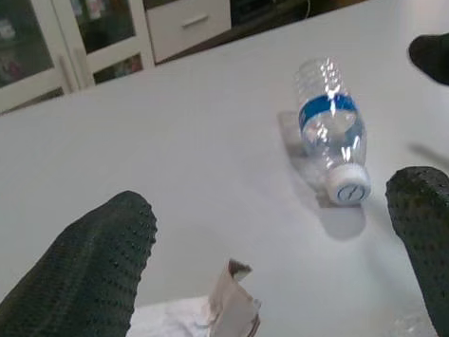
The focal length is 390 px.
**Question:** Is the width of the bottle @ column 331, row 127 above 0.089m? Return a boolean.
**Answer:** false

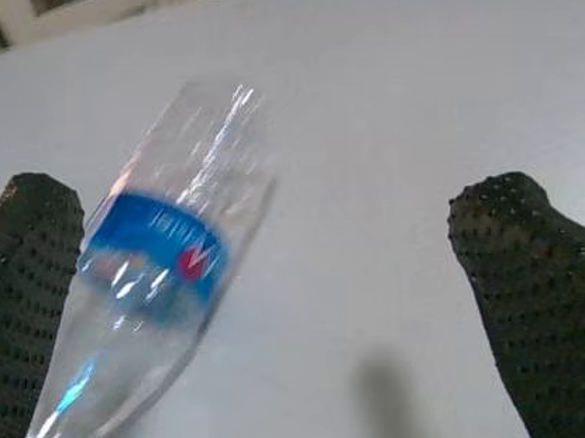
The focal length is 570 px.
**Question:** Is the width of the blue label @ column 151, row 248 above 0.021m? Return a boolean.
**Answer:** true

